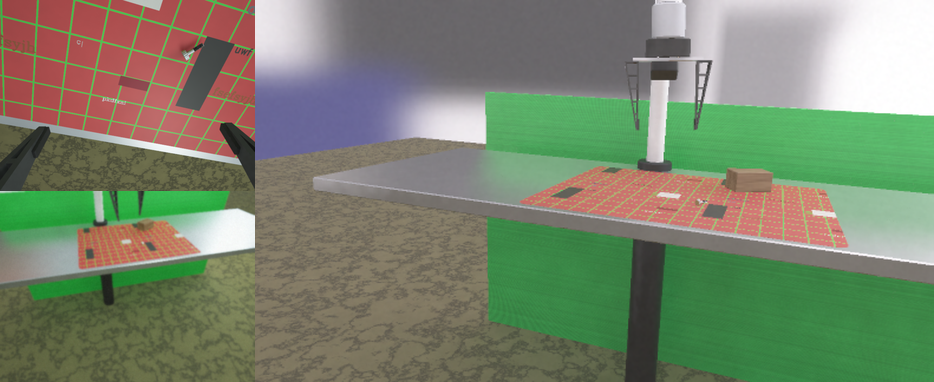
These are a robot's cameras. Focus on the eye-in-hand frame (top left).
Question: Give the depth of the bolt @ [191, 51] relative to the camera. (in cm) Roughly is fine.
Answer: It's roughly 23 cm from the lens.

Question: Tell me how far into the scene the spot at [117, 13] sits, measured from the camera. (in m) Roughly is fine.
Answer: Looks like 0.22 m.

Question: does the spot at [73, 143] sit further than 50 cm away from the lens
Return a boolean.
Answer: True

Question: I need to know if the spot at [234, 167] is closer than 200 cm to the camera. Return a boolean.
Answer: True

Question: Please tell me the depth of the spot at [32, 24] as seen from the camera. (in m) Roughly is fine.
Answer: It's roughly 0.22 m from the lens.

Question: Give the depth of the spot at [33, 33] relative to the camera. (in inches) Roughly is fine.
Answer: Its depth is about 9 in.

